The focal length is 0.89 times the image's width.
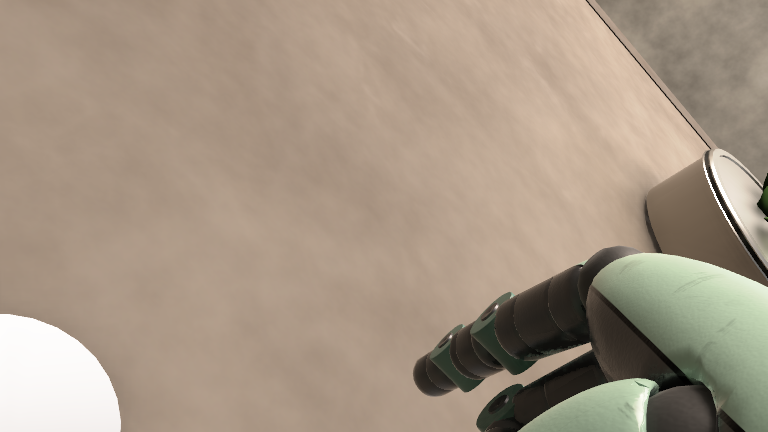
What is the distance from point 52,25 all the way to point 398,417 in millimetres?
232

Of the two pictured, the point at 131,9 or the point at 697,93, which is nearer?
the point at 131,9

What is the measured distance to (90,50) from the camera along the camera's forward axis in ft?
1.001

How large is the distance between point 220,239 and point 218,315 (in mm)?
37

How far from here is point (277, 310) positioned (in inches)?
11.73

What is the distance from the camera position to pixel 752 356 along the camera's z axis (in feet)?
0.234

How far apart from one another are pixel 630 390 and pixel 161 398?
0.201 m

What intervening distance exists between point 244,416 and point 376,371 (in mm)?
77

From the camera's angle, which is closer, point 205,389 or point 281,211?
point 205,389

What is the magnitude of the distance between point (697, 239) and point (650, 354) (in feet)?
1.945

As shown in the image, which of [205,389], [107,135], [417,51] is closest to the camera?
[205,389]

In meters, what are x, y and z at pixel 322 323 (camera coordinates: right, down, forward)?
(-0.028, 0.049, 0.312)

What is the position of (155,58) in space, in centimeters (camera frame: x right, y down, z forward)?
(-11.0, -7.6, 33.0)

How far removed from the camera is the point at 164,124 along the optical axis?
0.311 metres

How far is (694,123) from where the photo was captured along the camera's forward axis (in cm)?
104.4

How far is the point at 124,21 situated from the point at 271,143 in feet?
0.297

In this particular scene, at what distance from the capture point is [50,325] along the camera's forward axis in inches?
8.51

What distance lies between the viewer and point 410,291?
367mm

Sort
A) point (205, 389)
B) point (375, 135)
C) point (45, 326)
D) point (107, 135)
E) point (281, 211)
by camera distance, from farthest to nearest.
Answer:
point (375, 135) > point (281, 211) > point (107, 135) > point (205, 389) > point (45, 326)

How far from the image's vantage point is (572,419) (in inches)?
3.02

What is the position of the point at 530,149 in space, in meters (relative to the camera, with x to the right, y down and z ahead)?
(0.123, -0.056, 0.576)

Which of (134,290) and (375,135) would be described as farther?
(375,135)

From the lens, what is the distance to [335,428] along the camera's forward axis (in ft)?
0.936
